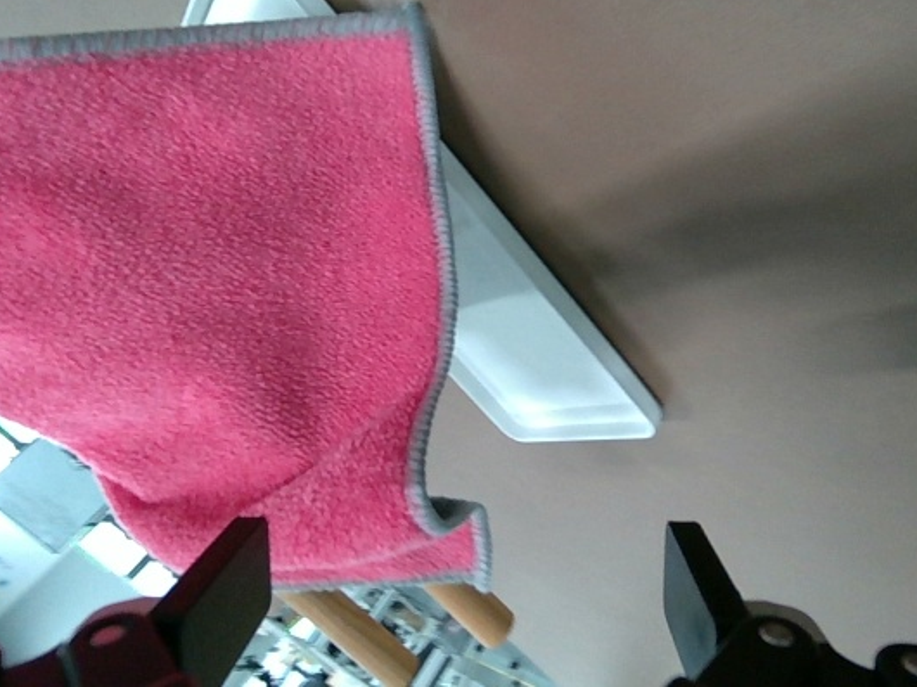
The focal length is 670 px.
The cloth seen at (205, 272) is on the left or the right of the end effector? left
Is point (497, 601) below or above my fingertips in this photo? below
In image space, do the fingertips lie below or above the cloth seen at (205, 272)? below
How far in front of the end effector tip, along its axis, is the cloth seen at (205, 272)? 3.0 centimetres
